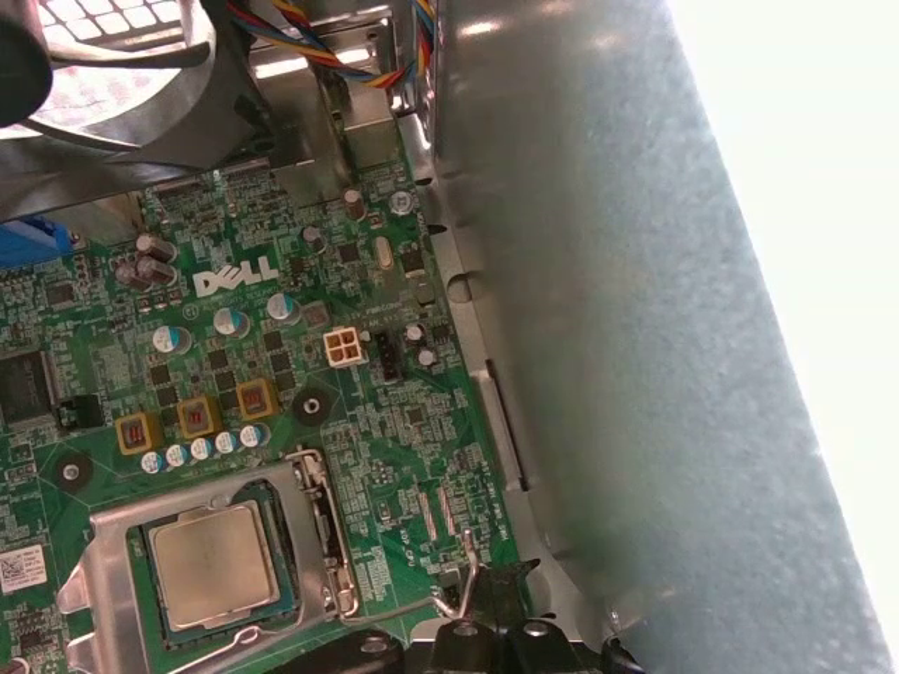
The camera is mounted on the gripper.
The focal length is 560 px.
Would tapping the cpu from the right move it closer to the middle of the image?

no

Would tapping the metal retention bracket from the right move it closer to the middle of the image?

no

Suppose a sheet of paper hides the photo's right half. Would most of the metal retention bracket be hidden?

no

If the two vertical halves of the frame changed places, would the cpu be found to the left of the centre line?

no

